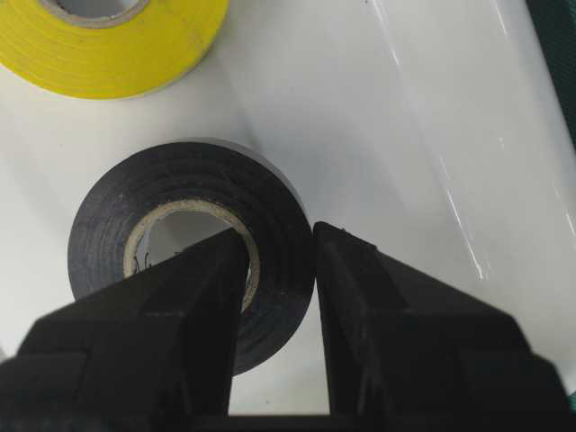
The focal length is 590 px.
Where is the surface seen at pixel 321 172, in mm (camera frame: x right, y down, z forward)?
(12, -17, 189)

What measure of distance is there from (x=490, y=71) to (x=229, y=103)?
7.7cm

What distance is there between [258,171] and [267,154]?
3.1cm

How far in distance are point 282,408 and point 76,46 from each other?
0.133m

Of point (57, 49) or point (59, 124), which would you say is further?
point (59, 124)

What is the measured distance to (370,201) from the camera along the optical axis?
0.193m

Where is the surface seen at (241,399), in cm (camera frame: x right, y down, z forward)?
(-1.5, 6.0, 20.2)

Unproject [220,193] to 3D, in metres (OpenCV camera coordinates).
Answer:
(-0.017, -0.009, 0.156)

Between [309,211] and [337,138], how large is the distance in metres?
0.025

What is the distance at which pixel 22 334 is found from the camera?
0.189 meters

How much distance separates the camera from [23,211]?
7.13 inches

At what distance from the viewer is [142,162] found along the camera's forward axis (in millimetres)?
156

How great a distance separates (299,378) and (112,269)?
3.14 inches

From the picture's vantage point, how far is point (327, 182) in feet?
0.623

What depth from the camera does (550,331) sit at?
183 millimetres

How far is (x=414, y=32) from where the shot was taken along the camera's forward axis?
176 millimetres

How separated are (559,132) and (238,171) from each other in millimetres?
82

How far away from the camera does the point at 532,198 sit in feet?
0.532

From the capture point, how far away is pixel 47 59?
0.154 meters

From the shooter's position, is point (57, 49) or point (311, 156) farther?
point (311, 156)

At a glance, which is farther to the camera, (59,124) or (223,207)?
(59,124)
